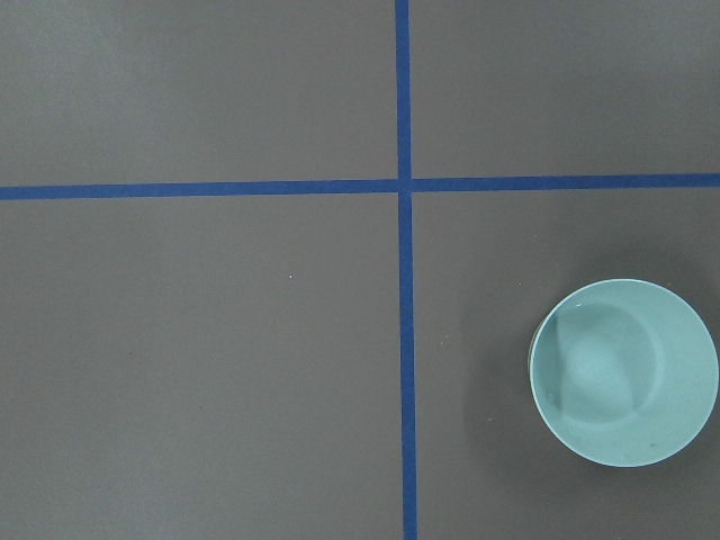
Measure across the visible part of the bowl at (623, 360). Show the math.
Real span ≈ 12.4 cm
Opposite edges: (623, 279), (623, 466)
Span in the image = 466 - 279 = 187 px
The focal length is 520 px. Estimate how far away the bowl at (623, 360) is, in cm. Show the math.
Distance from the camera = focal length × real span / span in the image = 520 × 12.4 / 187 = 34.5 cm
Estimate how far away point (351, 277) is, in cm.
38.8
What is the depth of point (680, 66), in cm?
38.7
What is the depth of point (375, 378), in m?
0.385
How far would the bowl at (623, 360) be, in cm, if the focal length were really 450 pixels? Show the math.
Distance from the camera = focal length × real span / span in the image = 450 × 12.4 / 187 = 29.8 cm
